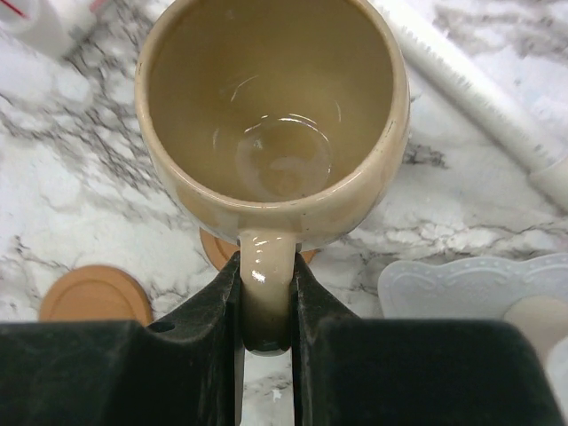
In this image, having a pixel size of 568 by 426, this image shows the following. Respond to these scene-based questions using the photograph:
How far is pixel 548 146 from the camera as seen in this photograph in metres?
0.224

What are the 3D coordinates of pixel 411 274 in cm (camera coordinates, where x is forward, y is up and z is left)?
(23.7, -4.0, -8.5)

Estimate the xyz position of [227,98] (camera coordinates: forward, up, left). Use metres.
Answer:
(0.161, 0.054, 0.027)

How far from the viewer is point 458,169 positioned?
0.840ft

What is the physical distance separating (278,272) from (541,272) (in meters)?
0.213

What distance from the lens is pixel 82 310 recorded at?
26.4 cm

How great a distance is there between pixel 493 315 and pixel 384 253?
0.290 ft

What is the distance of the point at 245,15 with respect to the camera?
0.445ft

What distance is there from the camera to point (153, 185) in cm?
27.1

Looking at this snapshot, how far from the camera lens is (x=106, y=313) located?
26.3cm

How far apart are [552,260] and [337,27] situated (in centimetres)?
20.9

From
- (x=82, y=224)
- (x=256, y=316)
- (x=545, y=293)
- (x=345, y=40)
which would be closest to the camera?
(x=256, y=316)

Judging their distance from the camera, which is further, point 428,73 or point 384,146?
point 428,73

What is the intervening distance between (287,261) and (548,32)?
28.6 centimetres

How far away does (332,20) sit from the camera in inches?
5.18

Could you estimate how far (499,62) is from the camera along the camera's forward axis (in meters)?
0.258

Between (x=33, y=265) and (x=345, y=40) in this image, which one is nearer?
(x=345, y=40)

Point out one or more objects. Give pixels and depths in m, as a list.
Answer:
- tan mug (271, 124): 0.179 m
